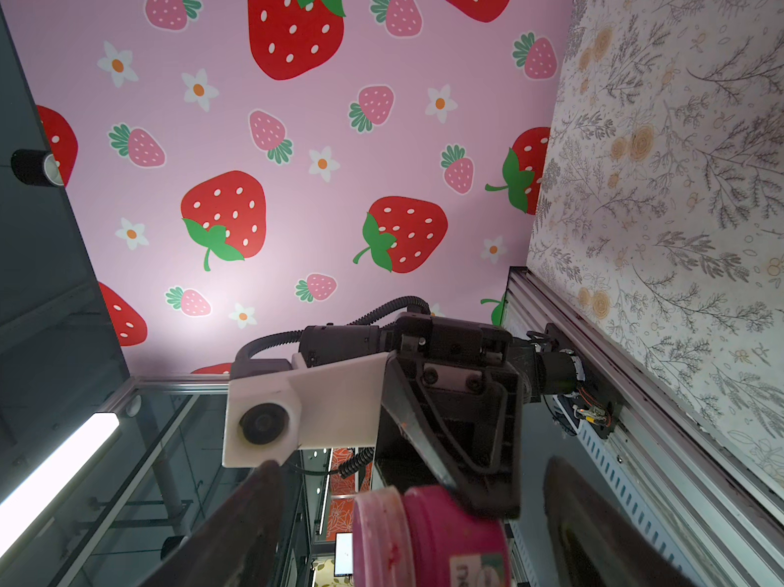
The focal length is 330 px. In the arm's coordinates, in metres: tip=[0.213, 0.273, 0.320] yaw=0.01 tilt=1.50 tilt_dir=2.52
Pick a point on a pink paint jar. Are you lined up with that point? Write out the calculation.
Pink paint jar: pixel (424, 547)
Going straight down, the gripper lands at: (421, 481)
Error right in the image ≈ 0.008 m
Error up in the image ≈ -0.013 m
Image right, in the arm's axes = (cos(yaw), sin(yaw)) = (cos(0.01), sin(0.01)) = (1.000, 0.010)
Image up, in the arm's axes = (-sin(yaw), cos(yaw)) = (-0.010, 1.000)
Move = error right × image right + error up × image up = 0.008 × (1.000, 0.010) + (-0.013) × (-0.010, 1.000) = (0.008, -0.013) m
Goal = tip + move = (0.213, 0.273) + (0.008, -0.013) = (0.221, 0.260) m
Length of the move = √(0.008² + (-0.013)²) = 0.015 m
Lined up (within 0.02 m)? 0.015 < 0.02, so yes
